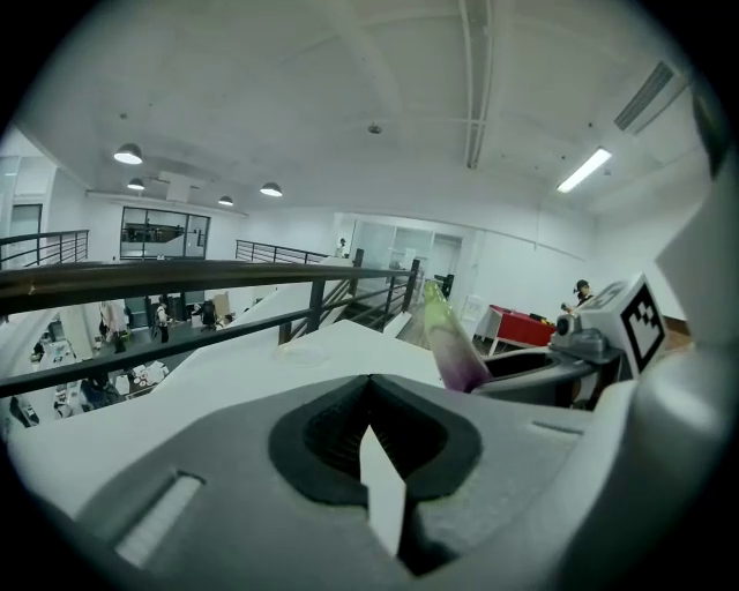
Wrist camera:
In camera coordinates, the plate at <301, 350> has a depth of 0.56 m.
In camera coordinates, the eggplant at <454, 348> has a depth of 0.13 m.
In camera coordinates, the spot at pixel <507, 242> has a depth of 2.90 m.
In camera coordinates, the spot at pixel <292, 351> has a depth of 0.54 m.
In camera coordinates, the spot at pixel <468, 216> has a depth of 3.11 m.
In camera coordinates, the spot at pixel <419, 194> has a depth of 3.42 m.
